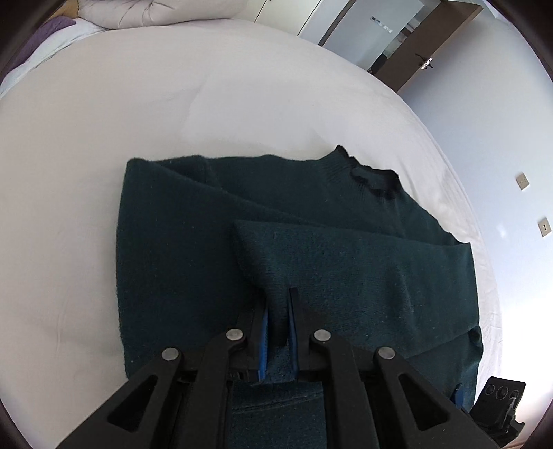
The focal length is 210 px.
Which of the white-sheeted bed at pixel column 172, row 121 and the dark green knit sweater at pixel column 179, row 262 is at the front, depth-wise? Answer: The dark green knit sweater.
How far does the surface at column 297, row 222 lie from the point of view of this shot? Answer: 14.5 centimetres.
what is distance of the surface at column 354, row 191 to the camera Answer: 19.2 centimetres.
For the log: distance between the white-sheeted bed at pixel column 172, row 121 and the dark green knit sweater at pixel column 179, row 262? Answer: 14.0 centimetres.
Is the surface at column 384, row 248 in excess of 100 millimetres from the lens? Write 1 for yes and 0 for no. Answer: 1
